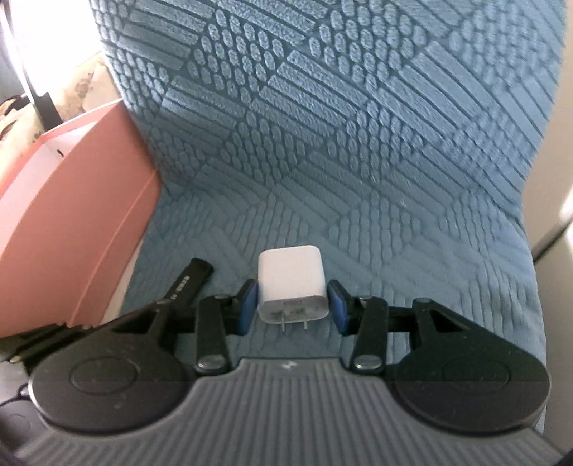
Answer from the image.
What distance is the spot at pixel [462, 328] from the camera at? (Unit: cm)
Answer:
6.4 centimeters or so.
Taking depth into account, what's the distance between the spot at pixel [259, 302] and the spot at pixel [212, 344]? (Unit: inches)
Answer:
Around 2.2 inches.
